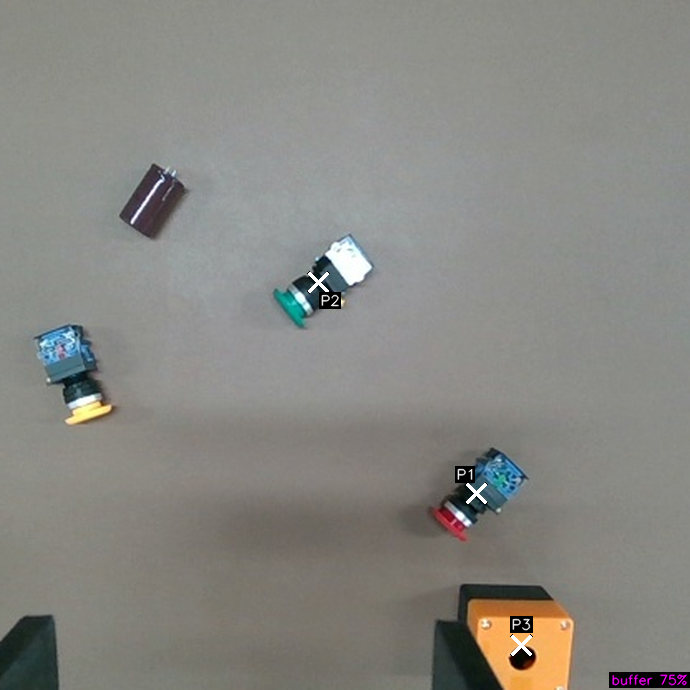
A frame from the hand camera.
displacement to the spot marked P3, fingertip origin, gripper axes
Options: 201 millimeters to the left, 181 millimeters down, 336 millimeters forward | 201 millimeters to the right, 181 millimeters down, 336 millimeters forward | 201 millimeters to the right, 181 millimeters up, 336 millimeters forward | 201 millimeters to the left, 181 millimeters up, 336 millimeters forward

201 millimeters to the right, 181 millimeters down, 336 millimeters forward

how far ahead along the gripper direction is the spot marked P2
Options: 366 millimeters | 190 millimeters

366 millimeters

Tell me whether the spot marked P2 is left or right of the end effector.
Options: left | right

right

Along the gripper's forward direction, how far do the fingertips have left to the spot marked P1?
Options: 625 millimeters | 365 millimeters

365 millimeters

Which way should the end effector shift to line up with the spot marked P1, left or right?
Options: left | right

right

